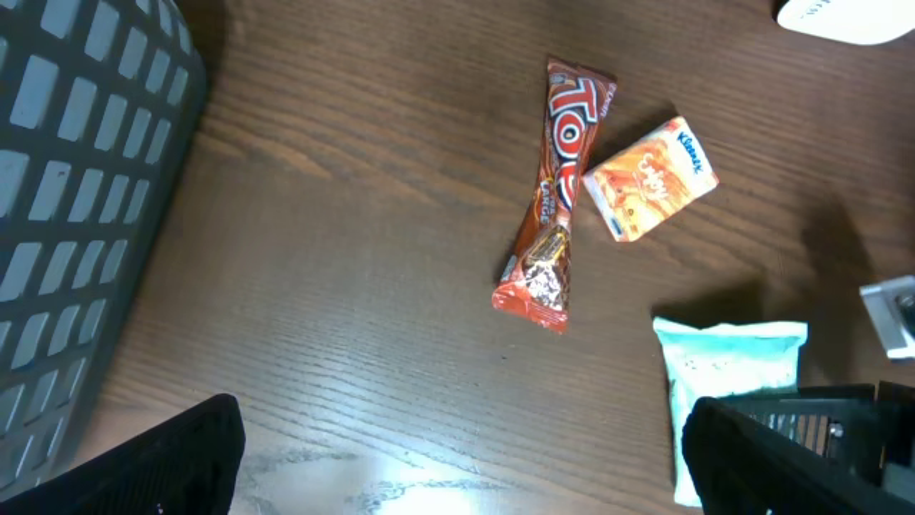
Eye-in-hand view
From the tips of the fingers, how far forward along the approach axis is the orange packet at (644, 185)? Close to 21.7 cm.
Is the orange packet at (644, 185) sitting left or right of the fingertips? Easy: right.
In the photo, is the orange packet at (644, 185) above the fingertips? Yes.
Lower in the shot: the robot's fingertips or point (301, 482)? In the shot, point (301, 482) appears lower than the robot's fingertips.
